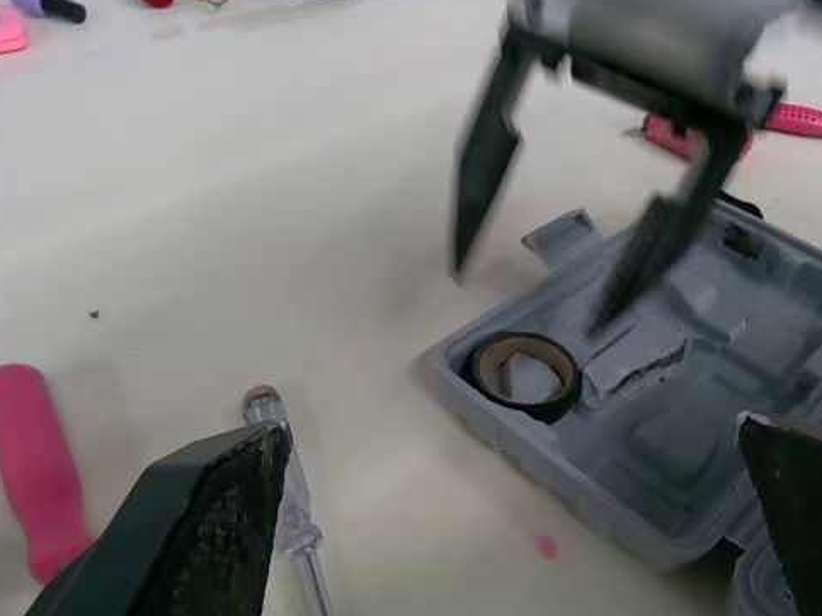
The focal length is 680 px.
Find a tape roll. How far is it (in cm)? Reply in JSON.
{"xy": [492, 356], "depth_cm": 25.3}
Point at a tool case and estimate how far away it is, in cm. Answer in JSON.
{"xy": [761, 322], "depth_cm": 29.1}
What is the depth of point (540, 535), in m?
0.214
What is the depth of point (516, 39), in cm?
20.8
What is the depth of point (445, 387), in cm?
24.2
